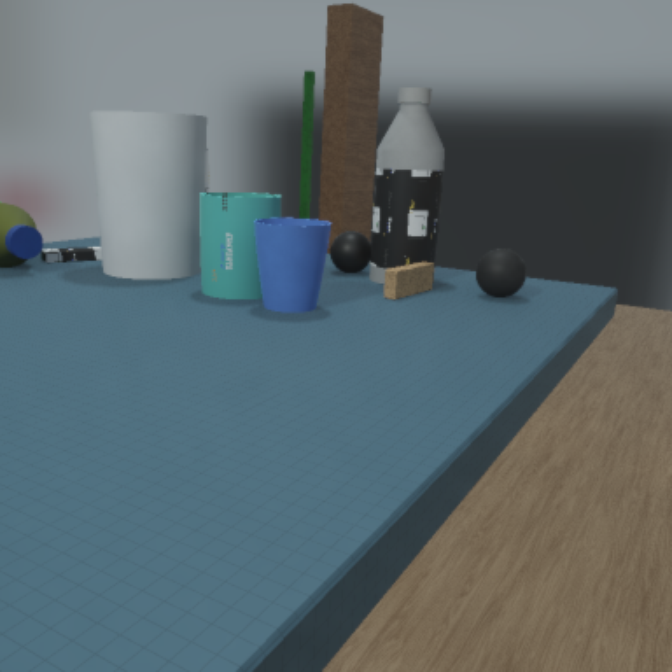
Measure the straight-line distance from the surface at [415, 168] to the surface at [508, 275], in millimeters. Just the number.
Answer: 128
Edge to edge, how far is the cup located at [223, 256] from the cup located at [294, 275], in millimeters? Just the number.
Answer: 5
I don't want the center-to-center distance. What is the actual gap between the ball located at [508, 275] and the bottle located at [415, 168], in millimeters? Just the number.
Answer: 50
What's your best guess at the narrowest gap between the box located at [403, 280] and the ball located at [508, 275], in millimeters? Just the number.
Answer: 38
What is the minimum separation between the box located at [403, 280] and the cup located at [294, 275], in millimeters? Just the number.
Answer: 66
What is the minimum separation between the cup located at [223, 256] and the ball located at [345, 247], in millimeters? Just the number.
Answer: 100
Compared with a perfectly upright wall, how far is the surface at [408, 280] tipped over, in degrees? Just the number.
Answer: 0
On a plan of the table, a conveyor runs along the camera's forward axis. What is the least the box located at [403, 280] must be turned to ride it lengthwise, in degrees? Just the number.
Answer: 35
